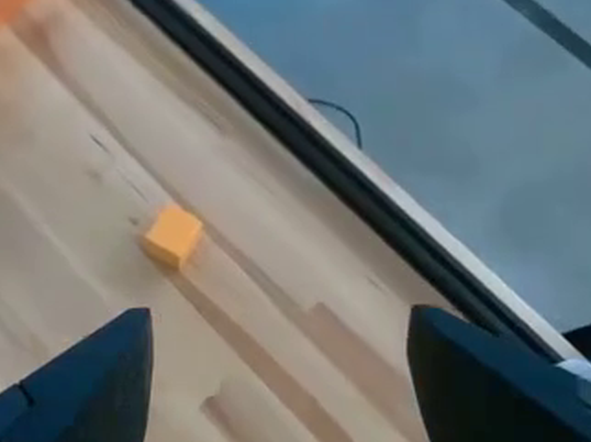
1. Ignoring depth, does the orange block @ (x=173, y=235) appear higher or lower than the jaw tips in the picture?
higher
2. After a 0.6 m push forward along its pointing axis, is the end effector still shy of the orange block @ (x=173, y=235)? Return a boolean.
false
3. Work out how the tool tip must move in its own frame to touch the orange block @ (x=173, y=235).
left 0.050 m, down 0.091 m, forward 0.286 m
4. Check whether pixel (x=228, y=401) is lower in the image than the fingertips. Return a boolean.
true
